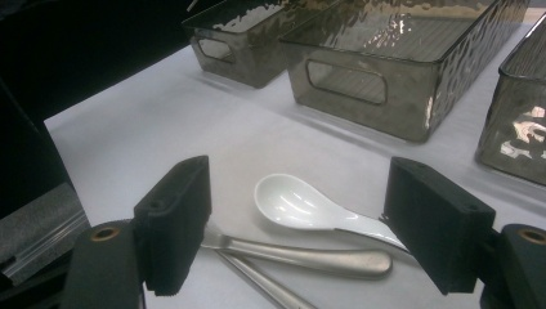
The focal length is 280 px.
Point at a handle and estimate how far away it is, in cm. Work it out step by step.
Location: (366, 264)
Edges: (234, 252), (391, 266)
Size in the image = √((391 − 234)² + (266 − 252)²) = 158 px
Actual size ≈ 10.2 cm
Depth = focal length × actual size / size in the image = 280 × 10.2 / 158 = 18.1 cm
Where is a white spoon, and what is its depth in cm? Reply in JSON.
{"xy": [292, 204], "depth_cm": 21.1}
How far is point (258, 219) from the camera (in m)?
0.224
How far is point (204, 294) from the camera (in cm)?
19.0
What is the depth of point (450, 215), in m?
0.071
